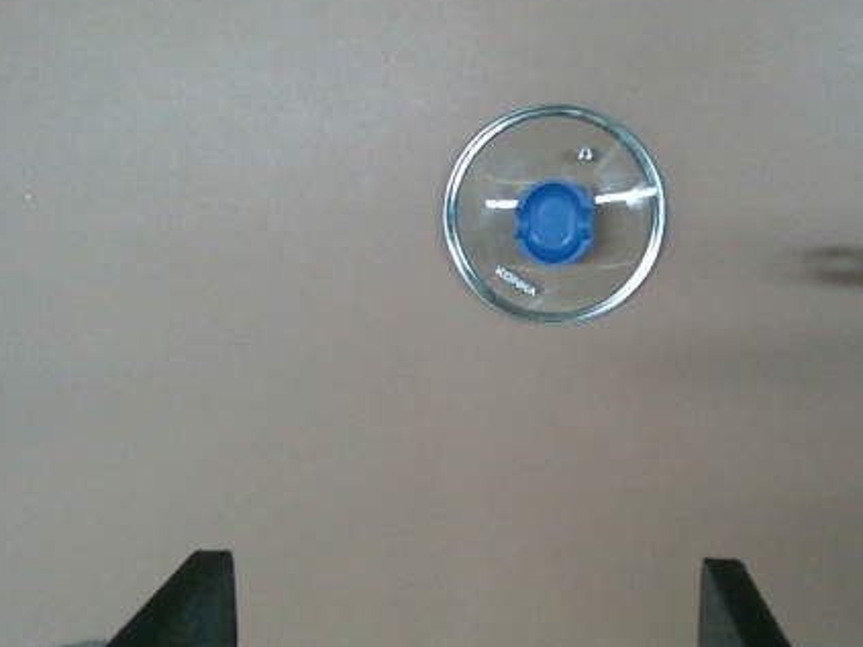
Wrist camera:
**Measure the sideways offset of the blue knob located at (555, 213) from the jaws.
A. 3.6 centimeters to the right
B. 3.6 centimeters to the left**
A.

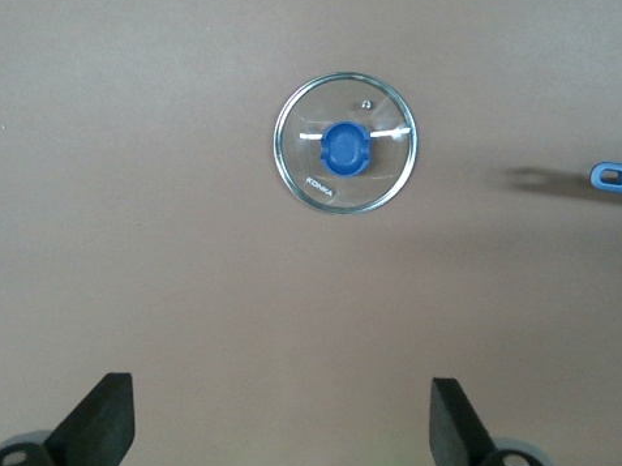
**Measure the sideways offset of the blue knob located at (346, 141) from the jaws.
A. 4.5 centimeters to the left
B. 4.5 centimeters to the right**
B.

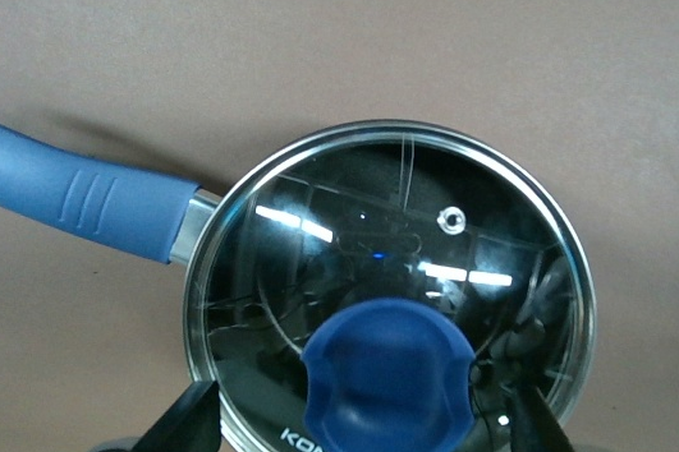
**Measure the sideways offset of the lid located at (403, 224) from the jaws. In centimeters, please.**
1.2 centimeters to the right

